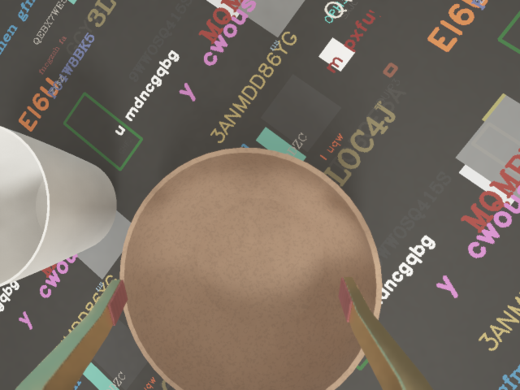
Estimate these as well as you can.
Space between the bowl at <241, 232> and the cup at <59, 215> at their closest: 39 millimetres
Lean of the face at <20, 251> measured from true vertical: 9 degrees
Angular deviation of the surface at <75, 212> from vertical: 8 degrees
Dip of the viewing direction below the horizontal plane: 80 degrees
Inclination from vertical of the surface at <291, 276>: 90 degrees
